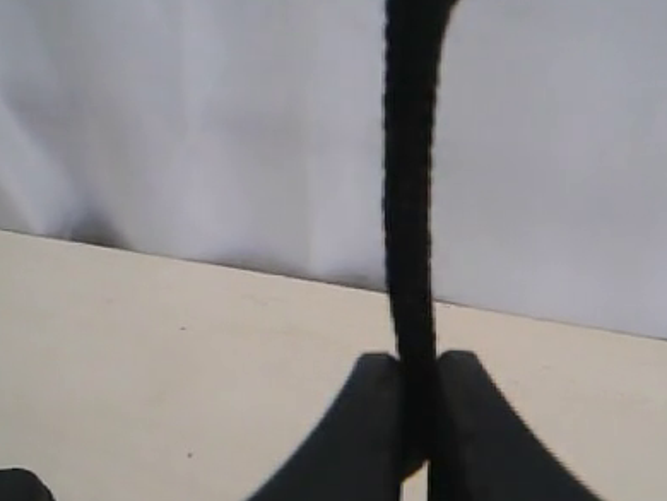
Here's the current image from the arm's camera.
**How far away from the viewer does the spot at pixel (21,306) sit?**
56.8 cm

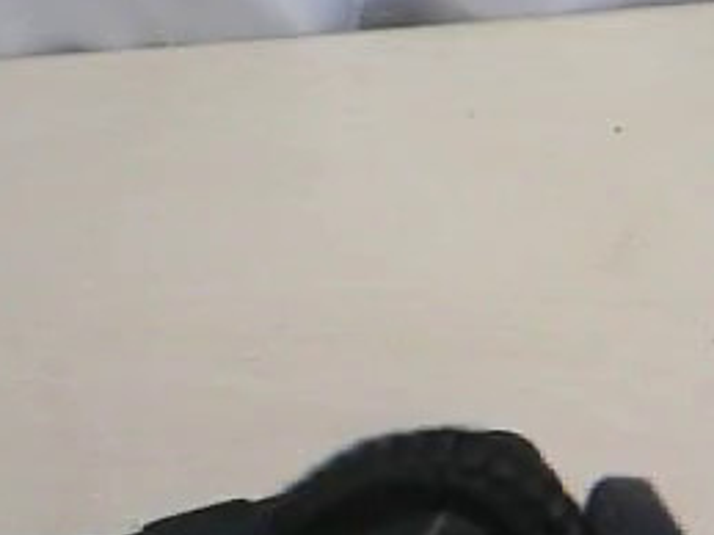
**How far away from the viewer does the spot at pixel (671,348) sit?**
40.2 cm

